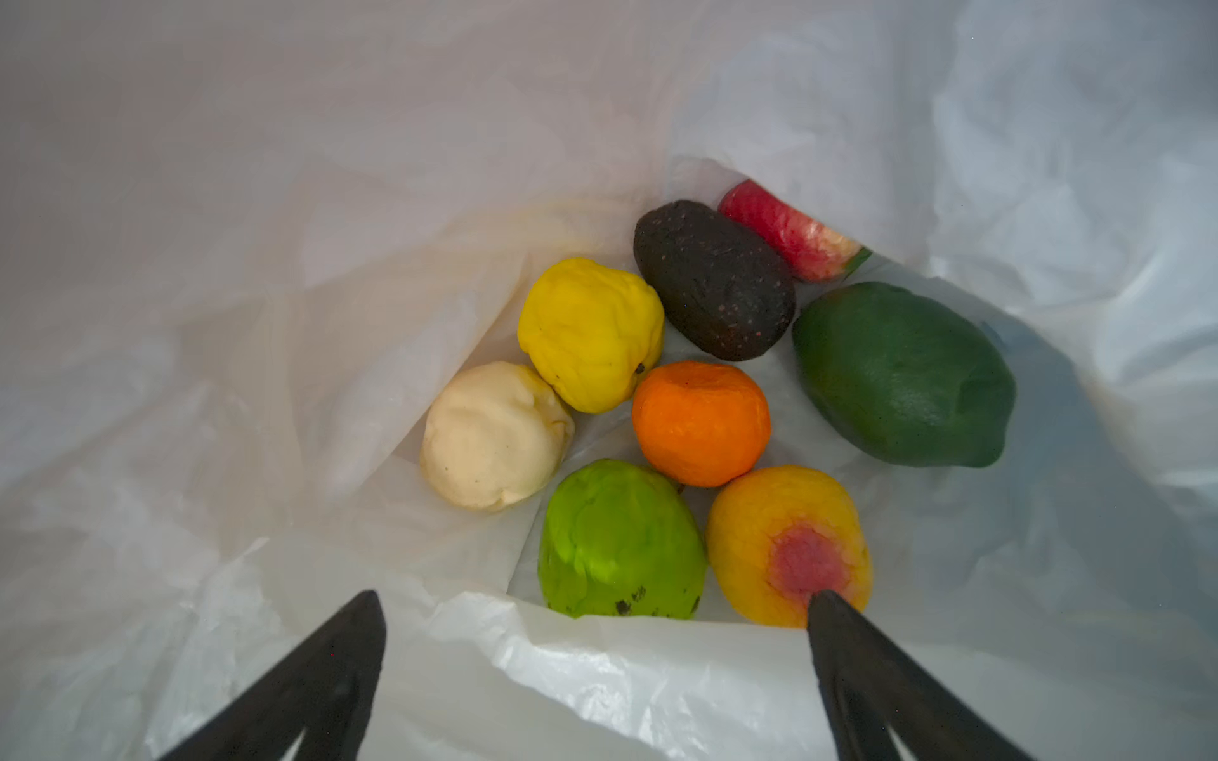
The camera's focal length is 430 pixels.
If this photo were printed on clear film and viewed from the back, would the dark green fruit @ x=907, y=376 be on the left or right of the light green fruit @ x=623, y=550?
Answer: Left
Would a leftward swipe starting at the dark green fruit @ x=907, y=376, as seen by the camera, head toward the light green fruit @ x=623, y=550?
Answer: Yes
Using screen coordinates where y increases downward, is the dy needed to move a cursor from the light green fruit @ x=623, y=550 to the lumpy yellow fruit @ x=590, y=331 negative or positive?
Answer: Negative
